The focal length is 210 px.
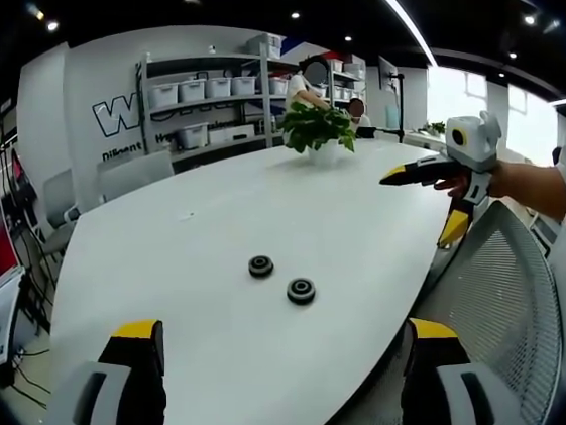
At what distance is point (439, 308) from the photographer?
23.0 centimetres

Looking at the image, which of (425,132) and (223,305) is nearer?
(223,305)

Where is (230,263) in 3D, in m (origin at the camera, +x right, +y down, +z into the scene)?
(-0.101, 0.097, 0.392)

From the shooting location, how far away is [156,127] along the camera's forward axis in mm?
2156

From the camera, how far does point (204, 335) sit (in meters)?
0.253

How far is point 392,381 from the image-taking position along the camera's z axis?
169mm

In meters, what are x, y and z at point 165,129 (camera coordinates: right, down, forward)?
(-1.464, -1.050, 2.248)

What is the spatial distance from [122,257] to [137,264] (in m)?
0.081

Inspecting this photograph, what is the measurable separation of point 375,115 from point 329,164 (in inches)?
193.16

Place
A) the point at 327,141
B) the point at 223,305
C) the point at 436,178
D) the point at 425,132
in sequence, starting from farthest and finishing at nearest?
the point at 425,132
the point at 327,141
the point at 223,305
the point at 436,178

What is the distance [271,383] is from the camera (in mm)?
191

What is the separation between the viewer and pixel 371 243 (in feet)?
1.360

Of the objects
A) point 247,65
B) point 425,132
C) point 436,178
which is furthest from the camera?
point 425,132

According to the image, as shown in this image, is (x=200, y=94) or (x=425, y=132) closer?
(x=200, y=94)

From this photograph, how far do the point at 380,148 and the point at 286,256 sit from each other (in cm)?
125.8

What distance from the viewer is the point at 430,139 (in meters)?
2.504

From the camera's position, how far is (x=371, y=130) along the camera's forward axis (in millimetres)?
1849

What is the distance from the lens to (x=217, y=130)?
240.8 centimetres

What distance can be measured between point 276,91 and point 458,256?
2904 millimetres

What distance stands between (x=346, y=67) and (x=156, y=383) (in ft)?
16.301

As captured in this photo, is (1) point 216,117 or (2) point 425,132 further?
(2) point 425,132

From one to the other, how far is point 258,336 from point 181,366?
120 millimetres

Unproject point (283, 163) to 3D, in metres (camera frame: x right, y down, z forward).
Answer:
(-0.001, -0.245, 1.040)
